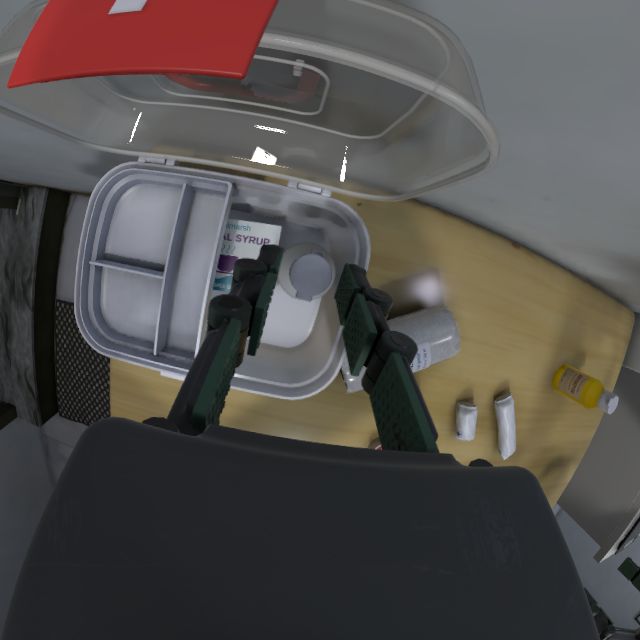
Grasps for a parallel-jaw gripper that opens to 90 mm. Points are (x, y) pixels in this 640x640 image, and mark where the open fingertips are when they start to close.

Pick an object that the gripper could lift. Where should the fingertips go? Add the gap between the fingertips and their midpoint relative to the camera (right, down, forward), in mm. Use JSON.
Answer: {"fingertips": [[439, 428], [480, 414]], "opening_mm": 60, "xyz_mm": [174, 125, 346]}

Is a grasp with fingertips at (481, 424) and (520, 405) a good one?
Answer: Yes

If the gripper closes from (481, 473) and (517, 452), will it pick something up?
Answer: No

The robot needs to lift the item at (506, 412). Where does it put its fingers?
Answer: [[482, 436], [519, 421]]

